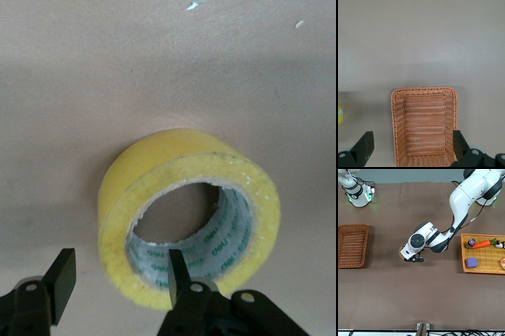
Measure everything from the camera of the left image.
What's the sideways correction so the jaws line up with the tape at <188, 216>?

right 5 cm

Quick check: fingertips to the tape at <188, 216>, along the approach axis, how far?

5 cm

